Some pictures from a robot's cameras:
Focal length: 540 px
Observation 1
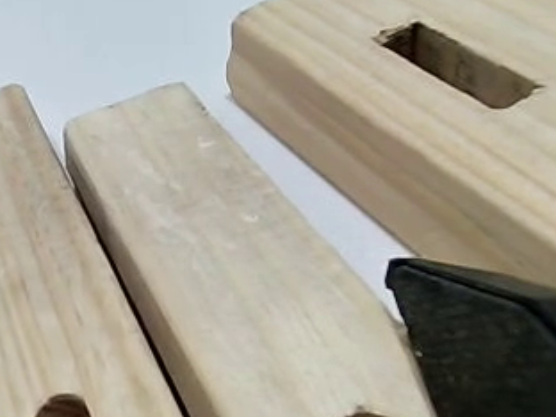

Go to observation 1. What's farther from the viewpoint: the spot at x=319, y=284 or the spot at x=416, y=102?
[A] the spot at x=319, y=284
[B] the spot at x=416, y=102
B
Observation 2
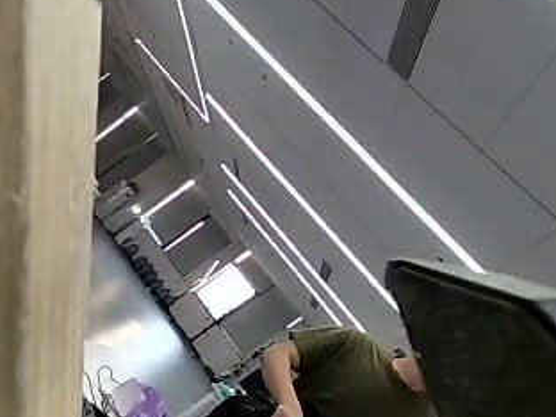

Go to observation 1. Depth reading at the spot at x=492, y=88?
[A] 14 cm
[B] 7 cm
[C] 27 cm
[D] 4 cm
A
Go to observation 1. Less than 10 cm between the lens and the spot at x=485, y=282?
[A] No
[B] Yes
B
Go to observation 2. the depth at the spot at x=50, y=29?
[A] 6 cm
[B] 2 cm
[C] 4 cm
A
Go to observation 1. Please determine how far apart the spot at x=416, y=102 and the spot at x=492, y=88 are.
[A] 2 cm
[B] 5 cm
A
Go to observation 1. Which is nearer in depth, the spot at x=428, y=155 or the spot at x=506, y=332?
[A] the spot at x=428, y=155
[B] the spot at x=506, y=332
B
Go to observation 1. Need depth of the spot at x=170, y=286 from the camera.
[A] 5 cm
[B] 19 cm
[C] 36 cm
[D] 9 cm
D
